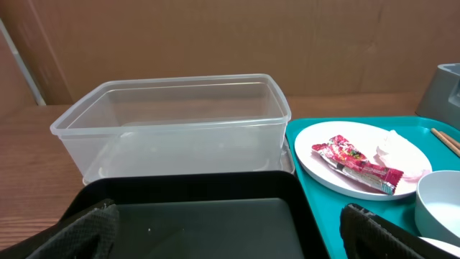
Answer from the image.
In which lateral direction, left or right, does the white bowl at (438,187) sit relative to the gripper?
right
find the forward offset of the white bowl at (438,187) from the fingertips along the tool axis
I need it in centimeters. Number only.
14.9
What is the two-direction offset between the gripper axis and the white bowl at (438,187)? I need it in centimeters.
right by 25.0, down by 11.1
